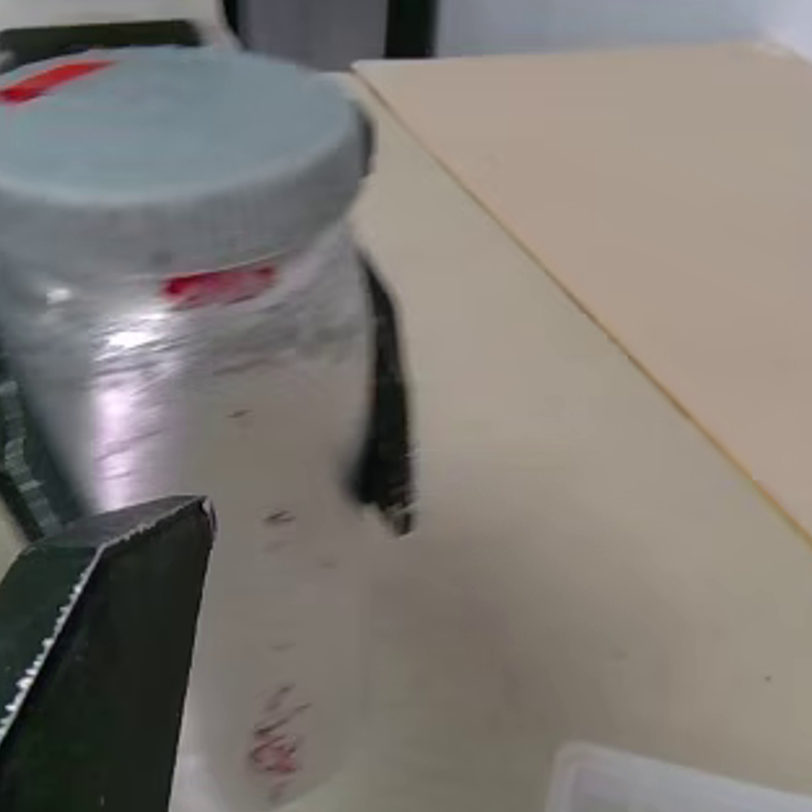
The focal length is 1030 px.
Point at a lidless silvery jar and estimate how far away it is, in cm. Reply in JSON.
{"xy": [154, 198], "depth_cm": 10.6}
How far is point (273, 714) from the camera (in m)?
0.157
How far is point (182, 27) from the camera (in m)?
0.181
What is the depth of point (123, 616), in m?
0.077
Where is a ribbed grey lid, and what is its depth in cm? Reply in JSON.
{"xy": [107, 159], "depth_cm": 11.2}
